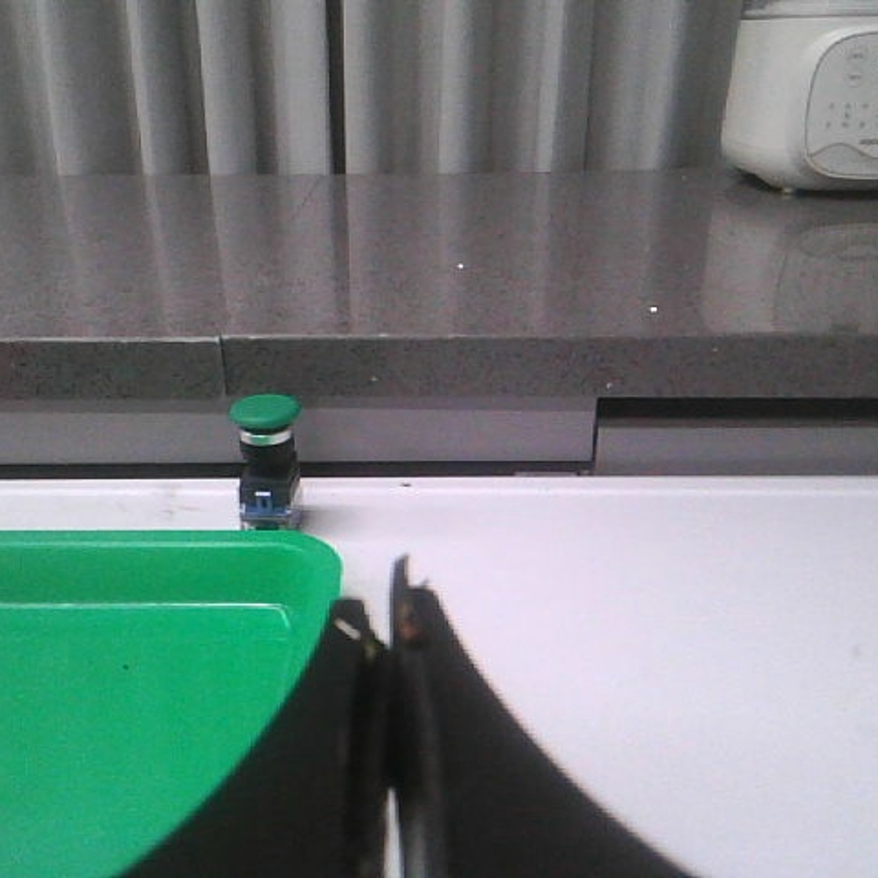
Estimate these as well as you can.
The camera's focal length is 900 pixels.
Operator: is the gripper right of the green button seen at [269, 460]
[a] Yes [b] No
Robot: [a]
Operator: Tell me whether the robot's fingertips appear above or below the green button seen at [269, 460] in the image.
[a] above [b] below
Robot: [b]
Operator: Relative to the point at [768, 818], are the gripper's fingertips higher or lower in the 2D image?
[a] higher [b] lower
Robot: [a]
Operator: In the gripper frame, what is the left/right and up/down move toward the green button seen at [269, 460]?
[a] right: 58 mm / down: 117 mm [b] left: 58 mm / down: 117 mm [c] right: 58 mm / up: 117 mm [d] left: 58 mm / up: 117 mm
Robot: [b]
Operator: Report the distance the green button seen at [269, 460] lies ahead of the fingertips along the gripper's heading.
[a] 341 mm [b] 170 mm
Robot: [a]
